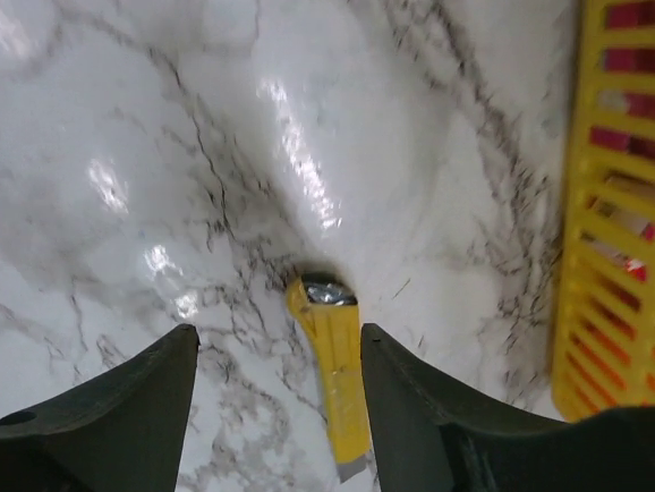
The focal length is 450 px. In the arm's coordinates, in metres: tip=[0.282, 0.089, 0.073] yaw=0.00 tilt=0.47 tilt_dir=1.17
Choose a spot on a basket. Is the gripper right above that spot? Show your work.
Basket: at (603, 369)
Where the gripper would land: (254, 260)
Offset right in the picture: about 0.161 m
Offset up in the picture: about -0.053 m
Picture right, in the arm's axes = (cos(yaw), sin(yaw)) = (cos(0.00), sin(0.00)) = (1.000, 0.000)
Picture up, in the arm's axes = (-sin(yaw), cos(yaw)) = (0.000, 1.000)
Move = offset right * picture right + offset up * picture up = 0.161 * (1.000, 0.000) + (-0.053) * (0.000, 1.000) = (0.161, -0.053) m
New position = tip + move = (0.282, 0.089) + (0.161, -0.053) = (0.443, 0.036) m
Length of the move = sqrt(0.161^2 + (-0.053)^2) = 0.169 m
Lined up (within 0.02 m)? 0.169 >= 0.02, so no
